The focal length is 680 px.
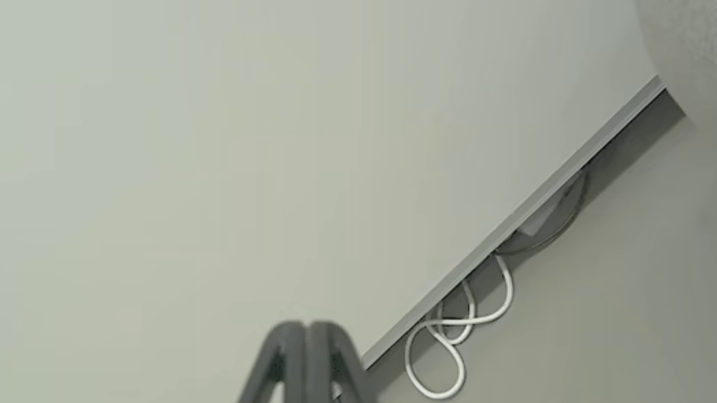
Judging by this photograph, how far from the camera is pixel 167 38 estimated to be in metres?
0.69

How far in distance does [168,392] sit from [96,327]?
144mm

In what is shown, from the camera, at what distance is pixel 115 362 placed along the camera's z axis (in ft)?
2.83

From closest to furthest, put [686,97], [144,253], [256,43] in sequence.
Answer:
[686,97] → [256,43] → [144,253]

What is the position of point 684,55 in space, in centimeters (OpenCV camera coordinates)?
(17.9, -8.0, 39.4)

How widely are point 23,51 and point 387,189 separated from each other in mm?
415

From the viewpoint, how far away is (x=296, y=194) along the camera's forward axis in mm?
788

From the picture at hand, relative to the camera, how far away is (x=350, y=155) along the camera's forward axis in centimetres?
77.5

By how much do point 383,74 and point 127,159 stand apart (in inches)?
11.59

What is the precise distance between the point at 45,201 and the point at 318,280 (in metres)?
0.34

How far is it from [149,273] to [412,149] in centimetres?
35.2

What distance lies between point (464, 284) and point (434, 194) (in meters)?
0.20

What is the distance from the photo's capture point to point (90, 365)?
860 millimetres

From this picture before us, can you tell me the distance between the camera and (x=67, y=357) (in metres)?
0.85

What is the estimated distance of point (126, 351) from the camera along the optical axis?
0.86 meters

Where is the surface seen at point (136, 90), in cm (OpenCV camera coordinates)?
(-23.5, -11.6, 71.1)

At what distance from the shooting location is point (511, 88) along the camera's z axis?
2.514 feet

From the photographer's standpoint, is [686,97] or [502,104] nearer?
[686,97]

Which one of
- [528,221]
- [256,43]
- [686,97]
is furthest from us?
[528,221]

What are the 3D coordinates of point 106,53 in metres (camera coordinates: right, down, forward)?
(-0.258, -0.150, 0.691)

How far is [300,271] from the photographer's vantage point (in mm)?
836

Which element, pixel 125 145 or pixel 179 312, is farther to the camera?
pixel 179 312

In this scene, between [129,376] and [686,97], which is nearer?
[686,97]
